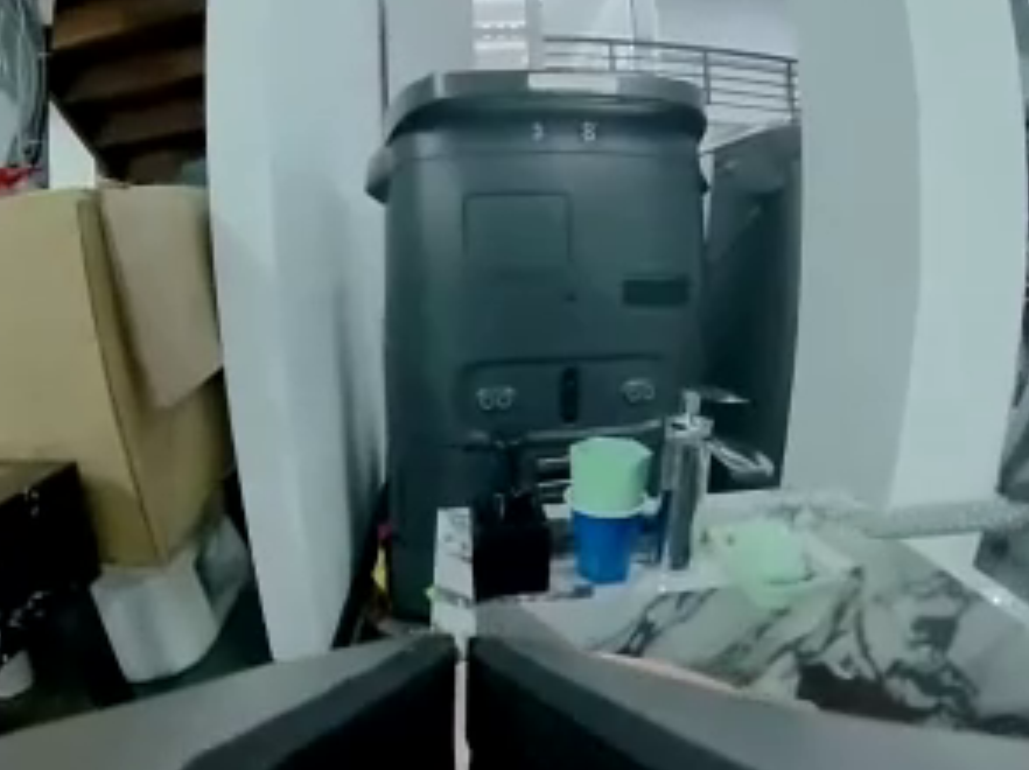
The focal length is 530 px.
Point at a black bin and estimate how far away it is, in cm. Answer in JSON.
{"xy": [547, 288], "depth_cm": 78.4}
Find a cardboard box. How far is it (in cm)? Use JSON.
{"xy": [26, 358], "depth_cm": 51.2}
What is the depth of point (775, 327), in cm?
97.7
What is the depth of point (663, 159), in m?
0.76
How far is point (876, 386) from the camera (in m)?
0.56
